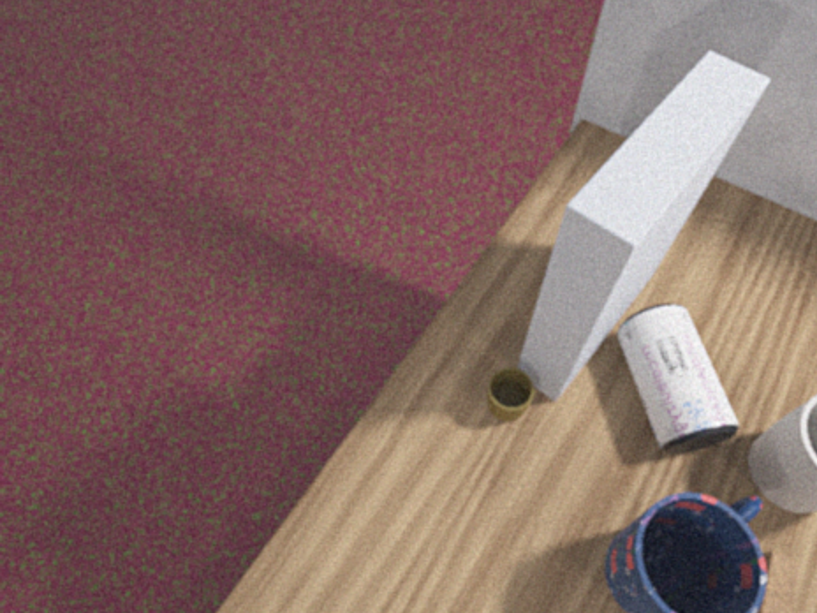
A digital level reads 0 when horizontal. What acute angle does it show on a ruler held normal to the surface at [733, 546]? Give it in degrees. 3
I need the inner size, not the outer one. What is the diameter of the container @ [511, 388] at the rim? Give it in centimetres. 3.6
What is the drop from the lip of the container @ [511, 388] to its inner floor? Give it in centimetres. 3.6
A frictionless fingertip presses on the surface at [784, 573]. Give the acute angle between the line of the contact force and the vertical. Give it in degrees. 0
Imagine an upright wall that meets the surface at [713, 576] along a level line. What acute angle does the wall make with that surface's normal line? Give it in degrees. 87
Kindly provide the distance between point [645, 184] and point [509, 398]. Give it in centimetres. 25.9
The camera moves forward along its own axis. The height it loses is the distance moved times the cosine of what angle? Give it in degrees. 30
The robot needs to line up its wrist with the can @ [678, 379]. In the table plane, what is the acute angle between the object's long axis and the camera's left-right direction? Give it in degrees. 81
